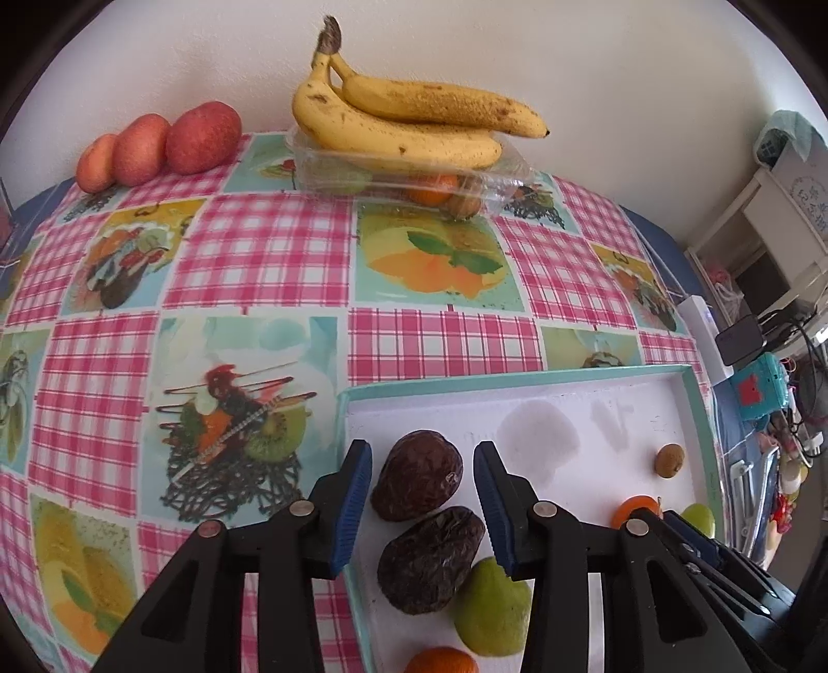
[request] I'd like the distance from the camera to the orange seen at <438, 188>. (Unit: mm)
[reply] 193 mm.
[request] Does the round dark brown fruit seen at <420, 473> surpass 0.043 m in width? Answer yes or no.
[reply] No.
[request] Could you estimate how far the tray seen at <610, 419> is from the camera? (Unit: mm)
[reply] 190 mm.
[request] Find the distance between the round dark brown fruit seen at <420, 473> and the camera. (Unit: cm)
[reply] 12.2 cm.
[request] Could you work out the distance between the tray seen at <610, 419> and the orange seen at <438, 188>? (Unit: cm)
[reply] 19.9 cm.
